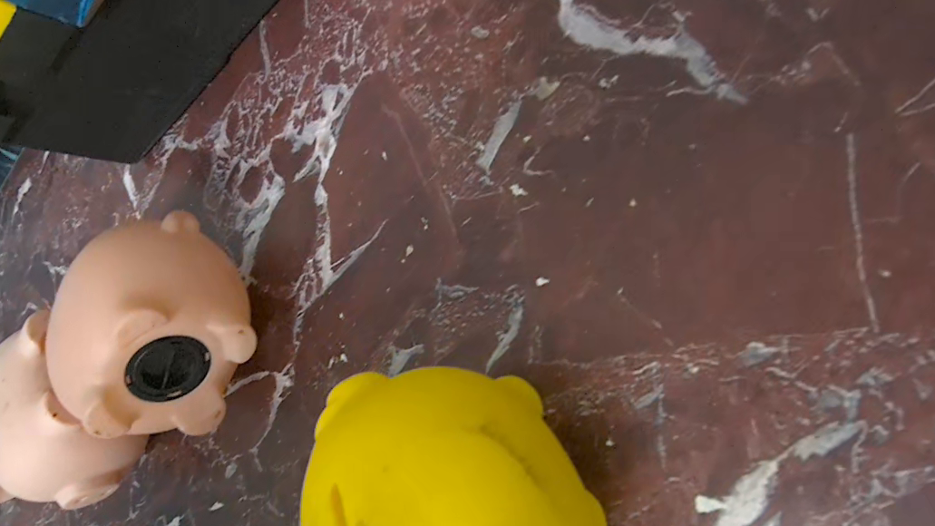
object width the peach pig near [156, 315]: 107 mm
camera depth of the pale pink pig near [32, 441]: 372 mm
the peach pig near [156, 315] camera range: 300 mm
